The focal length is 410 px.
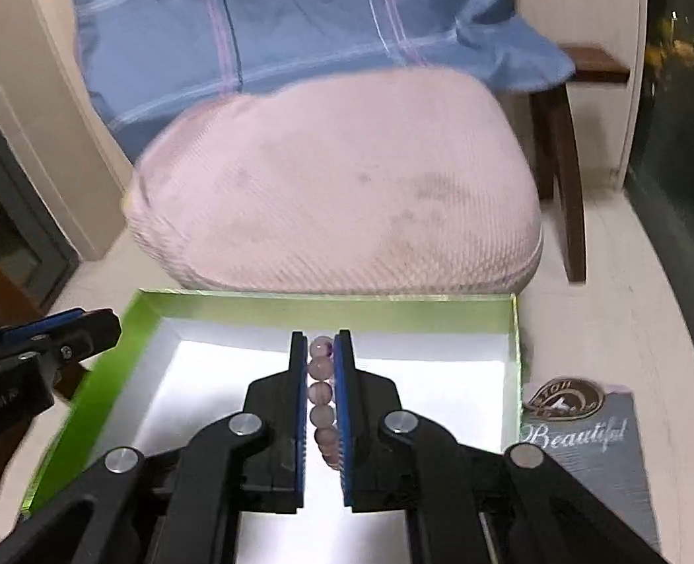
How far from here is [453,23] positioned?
645mm

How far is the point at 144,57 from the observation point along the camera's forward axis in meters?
0.68

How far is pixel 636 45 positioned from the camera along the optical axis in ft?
2.08

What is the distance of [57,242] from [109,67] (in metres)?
0.66

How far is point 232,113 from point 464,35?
1.540ft

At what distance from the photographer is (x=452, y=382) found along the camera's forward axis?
260mm

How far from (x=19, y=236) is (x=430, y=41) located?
124.3 cm

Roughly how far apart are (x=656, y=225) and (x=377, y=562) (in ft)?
3.29

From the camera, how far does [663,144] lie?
2.336 feet

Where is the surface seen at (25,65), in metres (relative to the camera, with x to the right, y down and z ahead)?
(-0.887, -0.577, 0.736)

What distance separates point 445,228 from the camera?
26.5 centimetres

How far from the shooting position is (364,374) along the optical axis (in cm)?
10.1

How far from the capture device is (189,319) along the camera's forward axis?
0.31 m

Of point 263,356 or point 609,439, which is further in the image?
point 263,356

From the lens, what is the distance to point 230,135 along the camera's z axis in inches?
16.70

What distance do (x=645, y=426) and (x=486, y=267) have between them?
61.7 centimetres

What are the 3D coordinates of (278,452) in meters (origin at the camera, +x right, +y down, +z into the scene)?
(-0.013, 0.034, 0.076)

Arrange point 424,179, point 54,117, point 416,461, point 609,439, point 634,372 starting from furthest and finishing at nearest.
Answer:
point 54,117 → point 634,372 → point 424,179 → point 609,439 → point 416,461

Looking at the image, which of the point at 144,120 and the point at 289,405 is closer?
the point at 289,405

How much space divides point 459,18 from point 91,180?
3.709ft

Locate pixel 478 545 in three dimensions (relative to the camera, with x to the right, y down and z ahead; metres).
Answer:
(0.020, 0.040, 0.049)

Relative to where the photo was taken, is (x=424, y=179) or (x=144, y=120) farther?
(x=144, y=120)

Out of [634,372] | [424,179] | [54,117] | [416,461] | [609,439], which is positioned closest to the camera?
[416,461]
